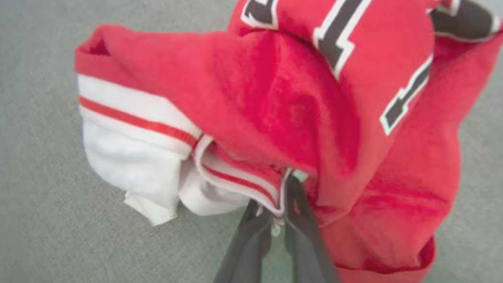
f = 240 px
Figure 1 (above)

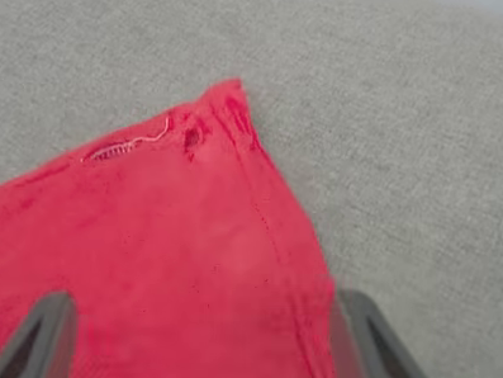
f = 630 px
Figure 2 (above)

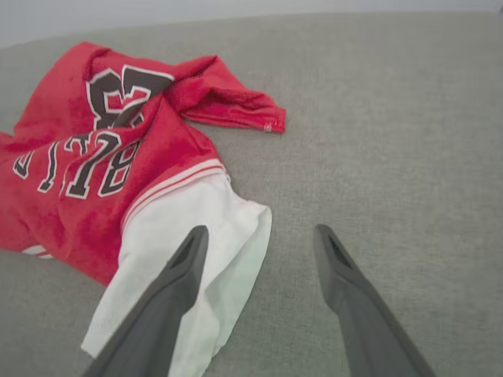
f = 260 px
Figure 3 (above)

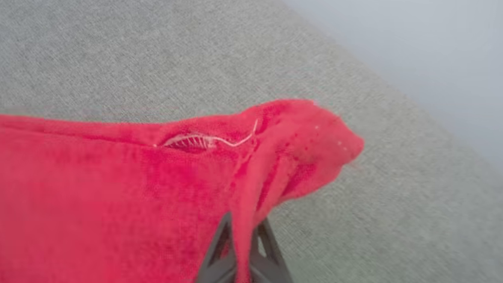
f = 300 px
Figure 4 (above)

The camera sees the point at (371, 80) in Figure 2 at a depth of 32.5 centimetres.
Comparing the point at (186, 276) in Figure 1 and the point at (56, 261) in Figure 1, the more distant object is the point at (56, 261) in Figure 1.
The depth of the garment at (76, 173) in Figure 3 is 20.8 centimetres.
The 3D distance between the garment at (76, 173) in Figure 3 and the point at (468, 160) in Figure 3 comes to 30.3 centimetres.
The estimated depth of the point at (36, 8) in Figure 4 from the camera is 29.6 centimetres.
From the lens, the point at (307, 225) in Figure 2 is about 27.1 centimetres away.
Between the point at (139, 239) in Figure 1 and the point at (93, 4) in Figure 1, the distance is 25.3 centimetres.
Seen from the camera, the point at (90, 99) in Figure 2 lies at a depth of 33.0 centimetres.
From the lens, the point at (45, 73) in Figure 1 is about 23.5 centimetres away.
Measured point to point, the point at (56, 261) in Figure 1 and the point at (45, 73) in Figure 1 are 17.3 centimetres apart.
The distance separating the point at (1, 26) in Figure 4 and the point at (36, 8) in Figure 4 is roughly 3.6 centimetres.
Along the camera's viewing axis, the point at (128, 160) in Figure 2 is 30.0 centimetres out.
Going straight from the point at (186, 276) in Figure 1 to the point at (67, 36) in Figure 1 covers 25.8 centimetres.
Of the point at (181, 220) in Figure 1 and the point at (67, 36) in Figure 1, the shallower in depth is the point at (181, 220) in Figure 1.
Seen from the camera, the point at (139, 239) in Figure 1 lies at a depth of 15.4 centimetres.
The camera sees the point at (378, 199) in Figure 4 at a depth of 18.6 centimetres.
